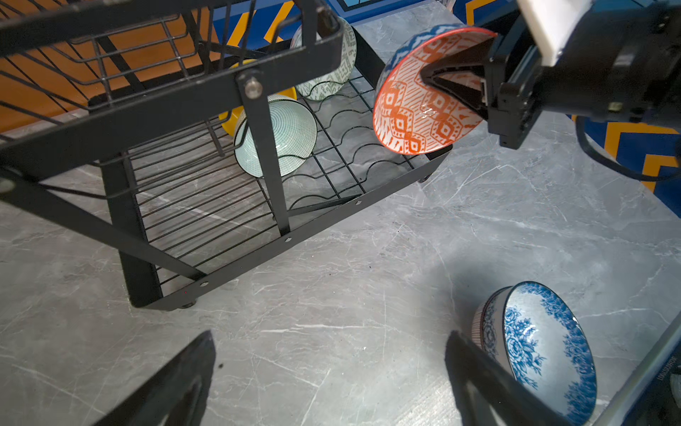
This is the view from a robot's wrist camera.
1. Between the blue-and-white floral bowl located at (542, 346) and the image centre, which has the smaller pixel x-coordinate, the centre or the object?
the centre
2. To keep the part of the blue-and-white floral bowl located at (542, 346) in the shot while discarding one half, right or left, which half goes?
left
